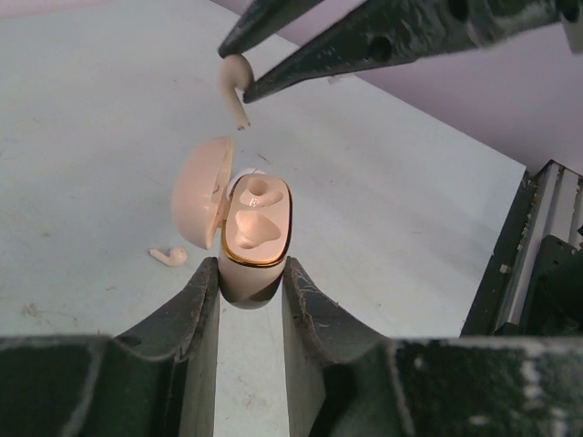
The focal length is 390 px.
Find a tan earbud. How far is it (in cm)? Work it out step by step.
Position in the image: (174, 259)
Endpoints: (153, 256), (187, 256)
Size in the image = 187 - 153 = 34 px
Actual size ≈ 2.9 cm
Depth = focal length * actual size / size in the image = 390 * 2.9 / 34 = 33.3 cm
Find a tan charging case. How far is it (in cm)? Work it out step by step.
Position in the image: (251, 214)
Endpoints: (194, 152), (280, 276)
Size in the image = sqrt((280 - 194)^2 + (276 - 152)^2) = 151 px
Actual size ≈ 4.8 cm
Depth = focal length * actual size / size in the image = 390 * 4.8 / 151 = 12.4 cm
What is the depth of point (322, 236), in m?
0.393
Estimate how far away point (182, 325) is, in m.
0.083
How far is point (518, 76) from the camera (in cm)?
58.1
